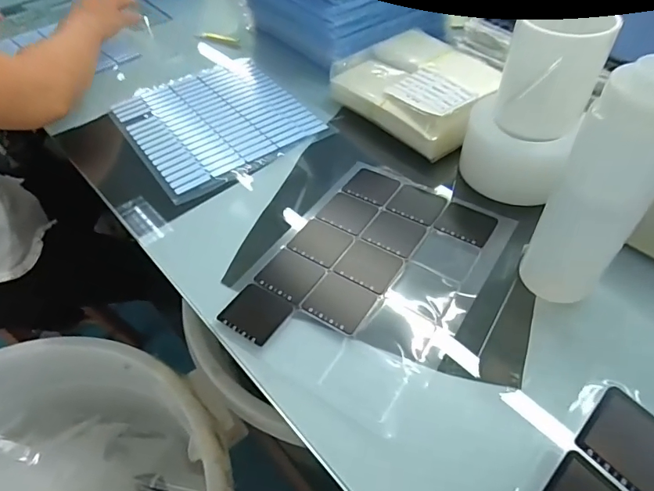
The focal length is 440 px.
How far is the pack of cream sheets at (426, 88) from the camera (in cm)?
59.8
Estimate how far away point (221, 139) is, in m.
0.634
